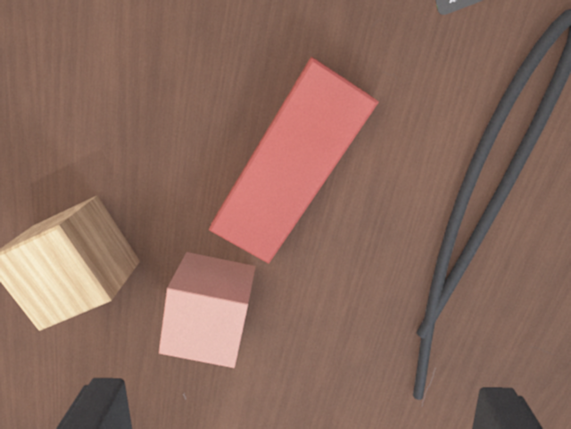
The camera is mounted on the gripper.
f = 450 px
The block near <293, 160> sits 21.7 cm from the camera.
Point <157, 218> sits 25.3 cm from the camera.
The cube near <67, 264> sits 21.4 cm from the camera.
Point <259, 92> sits 22.5 cm from the camera.
Point <249, 428> sits 30.8 cm from the camera.
